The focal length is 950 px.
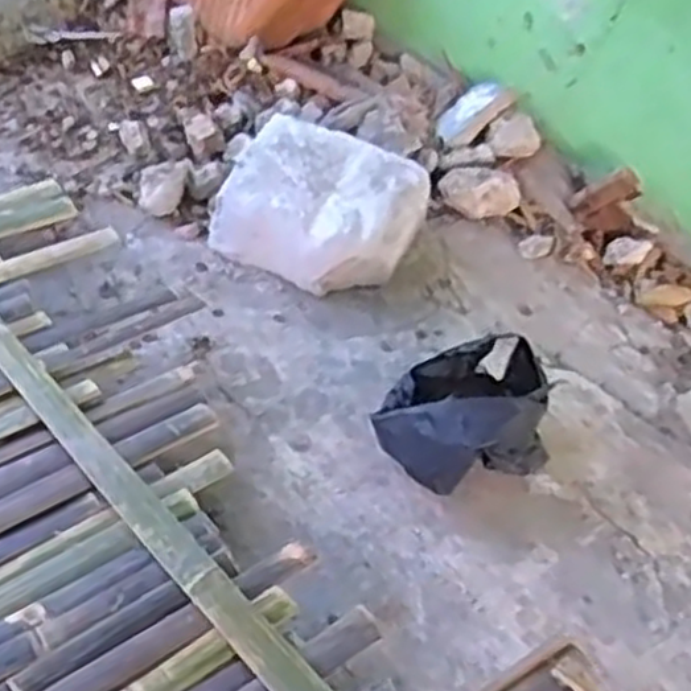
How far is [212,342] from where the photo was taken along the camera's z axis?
3.665 ft

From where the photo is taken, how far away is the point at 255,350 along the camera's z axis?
1.116 m

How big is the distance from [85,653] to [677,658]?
562 mm

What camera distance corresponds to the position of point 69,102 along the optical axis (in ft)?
4.586

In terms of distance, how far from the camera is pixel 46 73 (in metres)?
1.420

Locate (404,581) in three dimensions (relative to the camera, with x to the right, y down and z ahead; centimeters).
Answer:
(5.6, 23.2, 92.9)

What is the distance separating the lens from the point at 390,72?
5.119 feet

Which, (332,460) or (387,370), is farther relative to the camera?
(387,370)

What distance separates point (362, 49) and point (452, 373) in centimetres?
72.8

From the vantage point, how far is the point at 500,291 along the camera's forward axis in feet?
4.197

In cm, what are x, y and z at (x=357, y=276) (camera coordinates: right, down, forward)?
(1.1, -8.4, 121.5)

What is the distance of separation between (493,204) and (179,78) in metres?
0.506

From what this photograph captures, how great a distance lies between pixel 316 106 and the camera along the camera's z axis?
1.450 metres

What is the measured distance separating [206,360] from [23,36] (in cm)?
68.7

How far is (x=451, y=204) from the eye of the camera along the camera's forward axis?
1369 millimetres

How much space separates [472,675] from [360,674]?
10.4 cm

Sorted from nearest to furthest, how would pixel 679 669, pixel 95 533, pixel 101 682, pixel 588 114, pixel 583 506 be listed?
pixel 101 682, pixel 95 533, pixel 679 669, pixel 583 506, pixel 588 114

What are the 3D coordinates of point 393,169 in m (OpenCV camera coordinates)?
(0.055, -0.222, 1.255)

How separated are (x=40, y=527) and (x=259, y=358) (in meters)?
0.371

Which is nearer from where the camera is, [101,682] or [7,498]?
[101,682]

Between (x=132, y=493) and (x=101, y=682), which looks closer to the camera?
(x=101, y=682)

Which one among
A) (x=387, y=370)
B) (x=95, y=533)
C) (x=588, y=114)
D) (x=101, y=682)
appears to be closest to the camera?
(x=101, y=682)

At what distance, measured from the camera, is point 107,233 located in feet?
3.750
